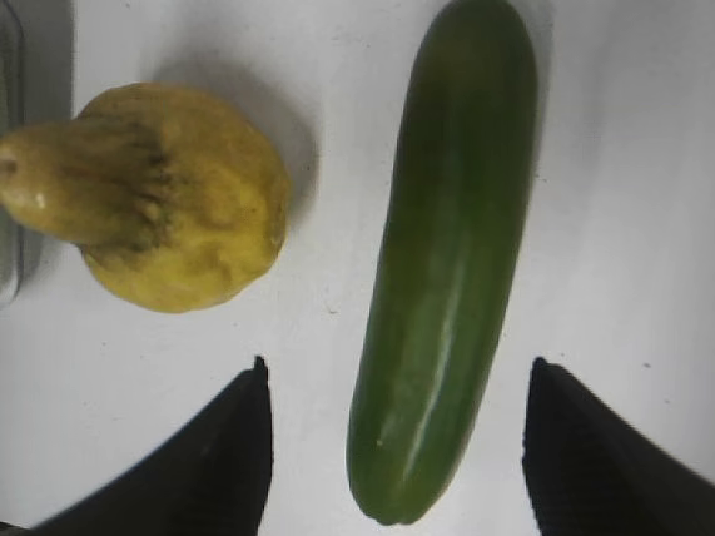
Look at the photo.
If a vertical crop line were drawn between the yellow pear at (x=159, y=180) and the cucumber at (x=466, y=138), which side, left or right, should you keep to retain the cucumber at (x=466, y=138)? right
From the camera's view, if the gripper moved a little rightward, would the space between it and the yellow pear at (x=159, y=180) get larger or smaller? larger
